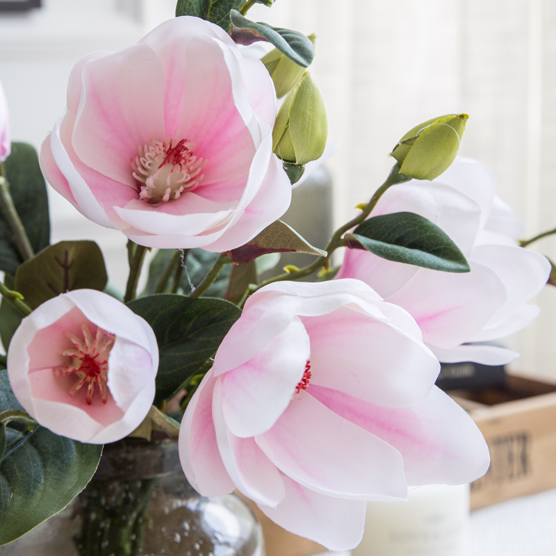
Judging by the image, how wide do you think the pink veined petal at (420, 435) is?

around 3.8 centimetres

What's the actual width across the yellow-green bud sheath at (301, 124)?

around 1.9 centimetres

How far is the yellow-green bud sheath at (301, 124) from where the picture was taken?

around 35.0 centimetres

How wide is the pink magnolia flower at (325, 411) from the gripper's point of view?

around 10.2 centimetres

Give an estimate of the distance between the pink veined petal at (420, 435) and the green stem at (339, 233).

around 8.9 centimetres

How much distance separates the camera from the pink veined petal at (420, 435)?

around 35.7 centimetres

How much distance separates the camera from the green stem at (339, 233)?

around 38.9 centimetres

